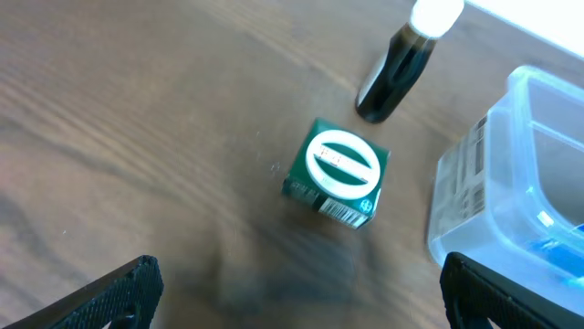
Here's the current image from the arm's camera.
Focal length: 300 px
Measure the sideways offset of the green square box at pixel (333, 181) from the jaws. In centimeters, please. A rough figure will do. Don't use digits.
right three centimetres
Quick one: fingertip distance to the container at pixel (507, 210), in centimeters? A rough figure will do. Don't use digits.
thirteen centimetres
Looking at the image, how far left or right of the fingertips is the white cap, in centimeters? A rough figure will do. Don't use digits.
right nine centimetres
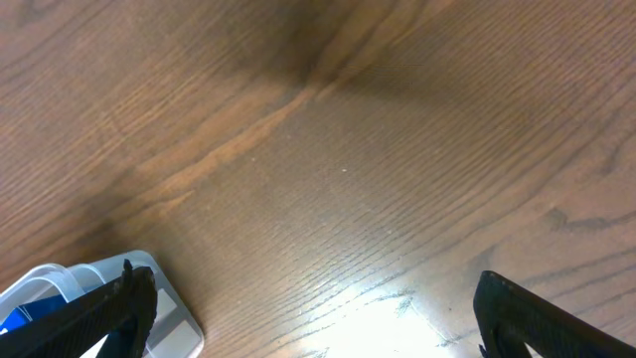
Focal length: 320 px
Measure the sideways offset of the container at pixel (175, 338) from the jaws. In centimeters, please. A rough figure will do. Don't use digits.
left twelve centimetres
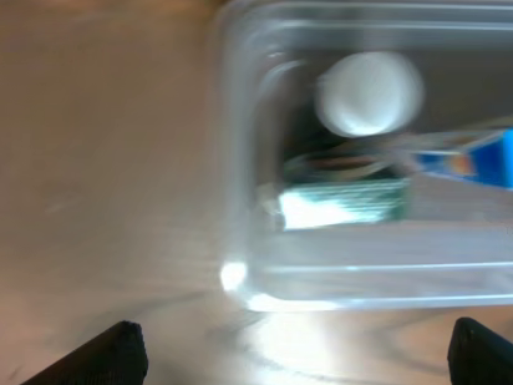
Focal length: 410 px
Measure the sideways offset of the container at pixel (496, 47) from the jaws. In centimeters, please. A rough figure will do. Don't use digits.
right fourteen centimetres
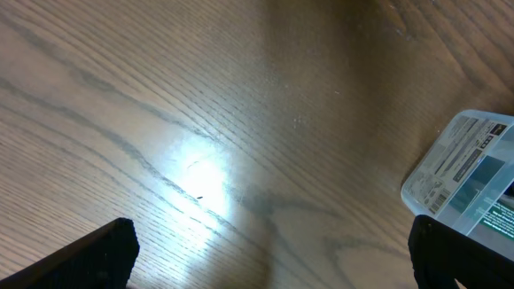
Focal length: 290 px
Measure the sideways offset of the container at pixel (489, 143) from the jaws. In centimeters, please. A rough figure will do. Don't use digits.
right seventeen centimetres
